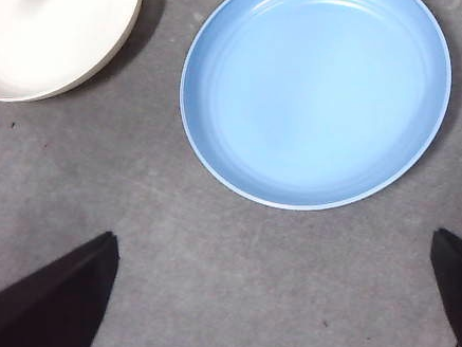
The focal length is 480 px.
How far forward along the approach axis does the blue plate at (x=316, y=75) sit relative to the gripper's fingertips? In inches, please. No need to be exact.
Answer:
Approximately 10 in.
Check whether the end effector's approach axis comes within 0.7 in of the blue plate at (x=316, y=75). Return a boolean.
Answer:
false
